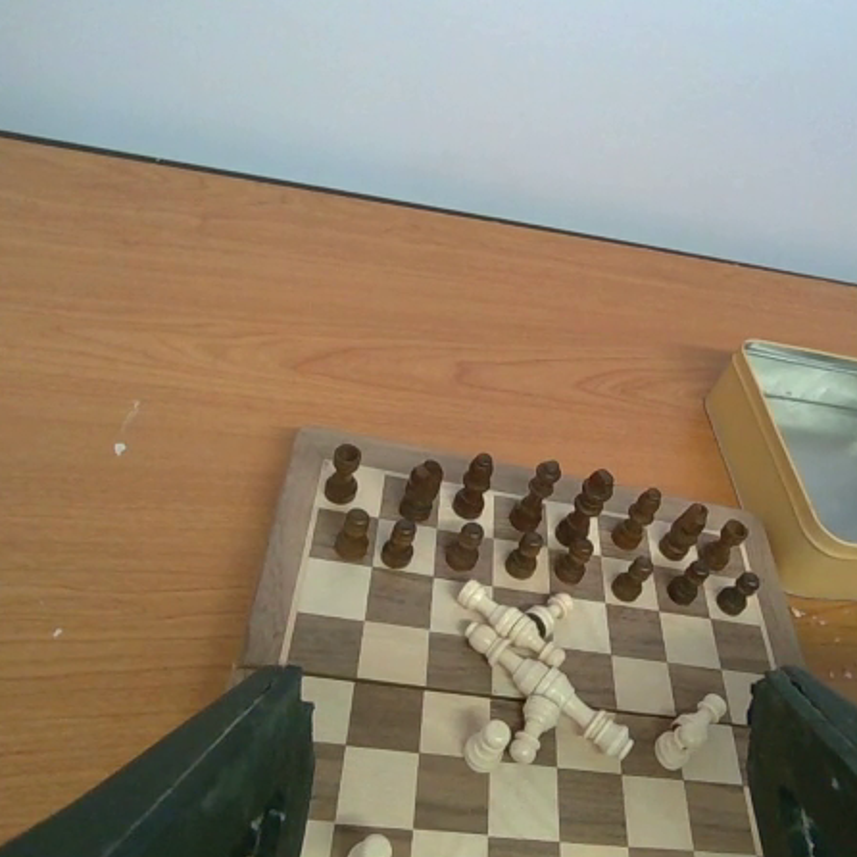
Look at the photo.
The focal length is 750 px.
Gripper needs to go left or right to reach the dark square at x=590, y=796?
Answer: Right
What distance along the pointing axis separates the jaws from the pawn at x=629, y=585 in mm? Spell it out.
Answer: Two hundred fifty-five millimetres
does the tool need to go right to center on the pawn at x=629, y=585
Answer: Yes
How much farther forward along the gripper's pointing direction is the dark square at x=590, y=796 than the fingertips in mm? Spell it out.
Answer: One hundred fifty-nine millimetres
